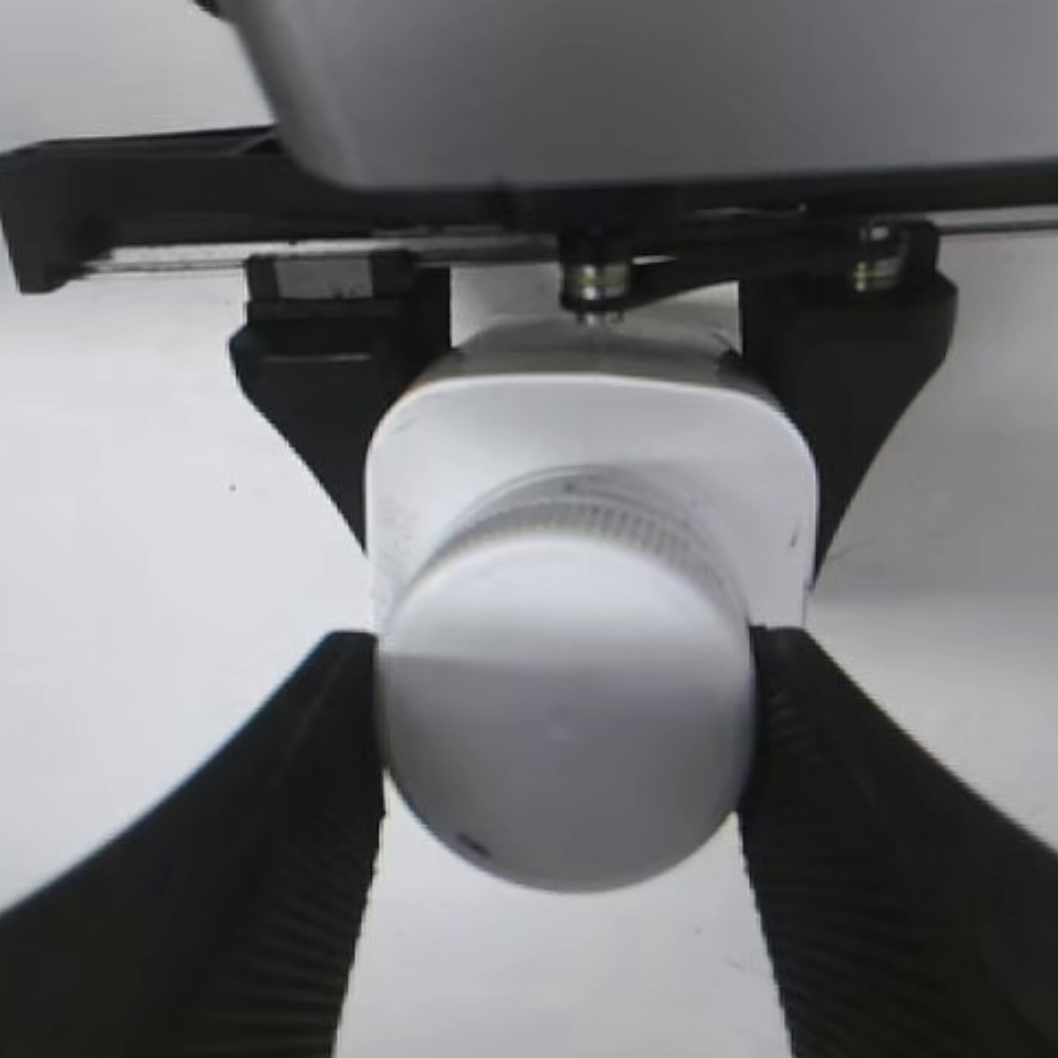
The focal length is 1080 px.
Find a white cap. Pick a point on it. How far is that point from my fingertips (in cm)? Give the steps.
Where the fingertips would meet: pixel (565, 715), depth ≈ 12.1 cm
White cap: pixel (567, 715), depth ≈ 10.0 cm
Forward = object depth - fingertip depth = 10.0 - 12.1 = -2.1 cm
Right of the fingertips ≈ 0.0 cm
Down from the fingertips ≈ -0.4 cm
Distance = √(forward² + right² + down²) = √((-2.1)² + 0.0² + (-0.4)²) = 2.1 cm
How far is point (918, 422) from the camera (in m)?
0.221
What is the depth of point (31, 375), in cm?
23.6
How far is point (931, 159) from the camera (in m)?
0.067
